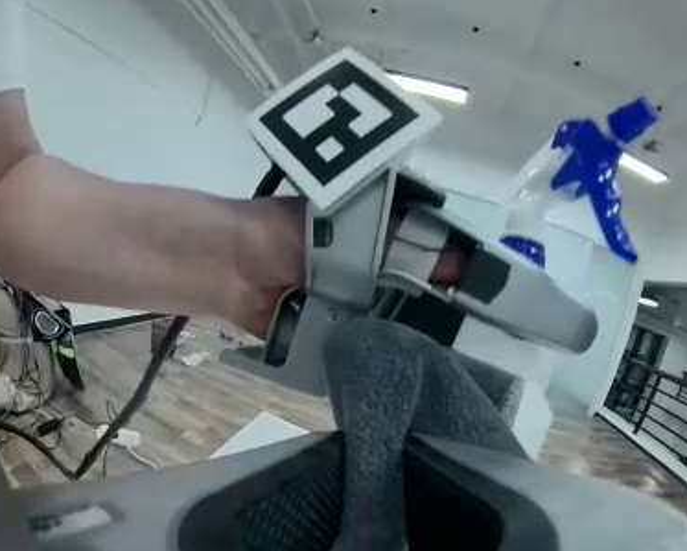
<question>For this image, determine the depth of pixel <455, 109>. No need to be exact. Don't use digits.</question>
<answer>Three hundred twenty-one centimetres.</answer>
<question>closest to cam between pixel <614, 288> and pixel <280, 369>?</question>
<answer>Pixel <280, 369>.</answer>
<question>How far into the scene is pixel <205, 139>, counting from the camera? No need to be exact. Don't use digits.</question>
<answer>Two hundred seventy-one centimetres.</answer>
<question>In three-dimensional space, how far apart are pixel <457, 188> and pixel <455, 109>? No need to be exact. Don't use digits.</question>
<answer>One hundred twelve centimetres.</answer>
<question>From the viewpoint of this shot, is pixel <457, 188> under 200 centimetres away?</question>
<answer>Nope.</answer>
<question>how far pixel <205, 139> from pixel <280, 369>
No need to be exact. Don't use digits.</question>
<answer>Three hundred thirty-one centimetres.</answer>
